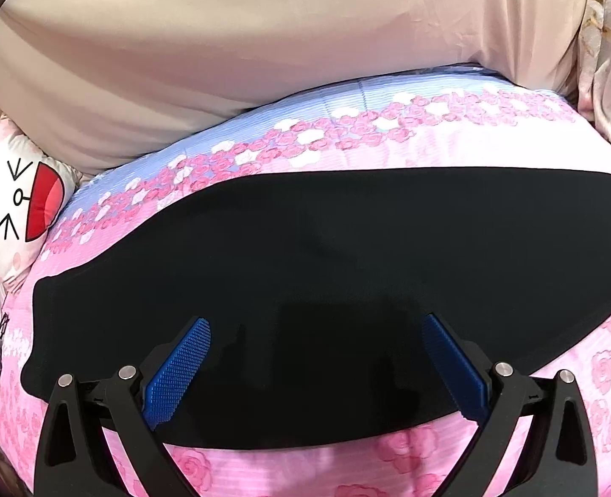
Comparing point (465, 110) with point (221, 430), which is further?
point (465, 110)

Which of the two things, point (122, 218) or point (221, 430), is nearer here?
point (221, 430)

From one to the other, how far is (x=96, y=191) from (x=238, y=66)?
412 mm

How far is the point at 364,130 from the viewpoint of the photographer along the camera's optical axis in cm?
30.9

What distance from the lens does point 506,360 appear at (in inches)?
4.17

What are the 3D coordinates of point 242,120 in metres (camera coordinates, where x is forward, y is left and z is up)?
(0.405, 0.110, 0.220)

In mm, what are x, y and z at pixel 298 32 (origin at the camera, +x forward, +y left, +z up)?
(260, 13, 287)

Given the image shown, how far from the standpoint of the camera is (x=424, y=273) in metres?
0.155

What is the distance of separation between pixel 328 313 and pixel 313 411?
0.200ft

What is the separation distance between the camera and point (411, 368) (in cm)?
12.4

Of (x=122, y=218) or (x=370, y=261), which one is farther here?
(x=122, y=218)

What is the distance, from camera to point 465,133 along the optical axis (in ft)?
0.844

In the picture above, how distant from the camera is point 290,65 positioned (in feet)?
1.048

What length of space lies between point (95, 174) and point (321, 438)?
70.0 cm

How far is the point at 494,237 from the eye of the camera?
15.6cm

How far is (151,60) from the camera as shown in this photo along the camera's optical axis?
259mm

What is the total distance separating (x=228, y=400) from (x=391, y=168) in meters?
0.227

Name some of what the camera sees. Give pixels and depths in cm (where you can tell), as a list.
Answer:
- cartoon-face pillow (22,206)
- black pants (337,269): 17.3 cm
- pink bedspread (273,485)
